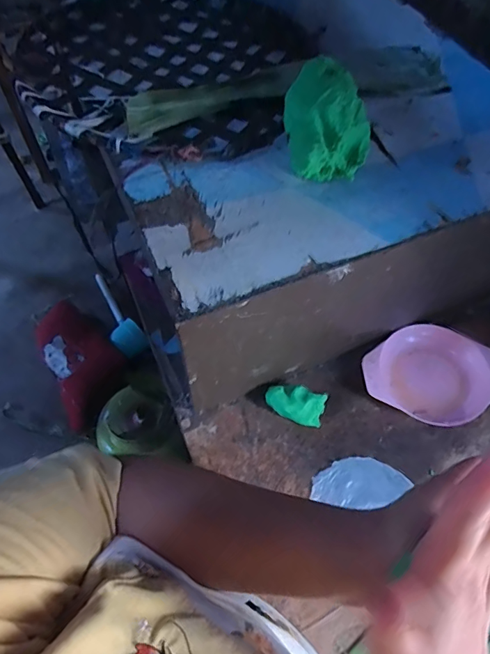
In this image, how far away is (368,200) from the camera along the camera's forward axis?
0.470 meters

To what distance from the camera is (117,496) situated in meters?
0.279

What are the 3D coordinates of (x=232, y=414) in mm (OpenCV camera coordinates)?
(-16, 118, 591)

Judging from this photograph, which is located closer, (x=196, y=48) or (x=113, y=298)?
(x=196, y=48)

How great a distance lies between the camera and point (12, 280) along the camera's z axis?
1.592 metres

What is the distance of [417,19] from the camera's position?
65.5 cm

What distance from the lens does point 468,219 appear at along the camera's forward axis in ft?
1.513

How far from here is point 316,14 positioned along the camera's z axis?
0.636 meters

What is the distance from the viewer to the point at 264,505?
10.88 inches

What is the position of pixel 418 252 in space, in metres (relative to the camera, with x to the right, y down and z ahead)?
(0.180, -0.077, 0.464)

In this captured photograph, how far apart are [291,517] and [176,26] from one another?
666 mm

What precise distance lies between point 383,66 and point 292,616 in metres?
0.676

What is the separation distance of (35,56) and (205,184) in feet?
1.092

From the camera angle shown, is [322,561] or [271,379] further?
[271,379]

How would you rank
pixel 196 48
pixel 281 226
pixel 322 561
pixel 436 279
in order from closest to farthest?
pixel 322 561 → pixel 281 226 → pixel 436 279 → pixel 196 48

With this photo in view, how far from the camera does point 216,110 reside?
526 mm

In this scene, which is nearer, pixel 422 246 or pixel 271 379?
pixel 422 246

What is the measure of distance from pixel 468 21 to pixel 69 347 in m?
1.222

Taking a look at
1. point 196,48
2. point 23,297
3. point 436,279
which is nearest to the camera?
point 436,279

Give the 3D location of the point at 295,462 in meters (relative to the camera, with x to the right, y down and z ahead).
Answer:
(0.065, 0.173, 0.564)

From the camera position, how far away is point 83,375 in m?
1.304

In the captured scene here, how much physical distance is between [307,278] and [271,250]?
46 mm
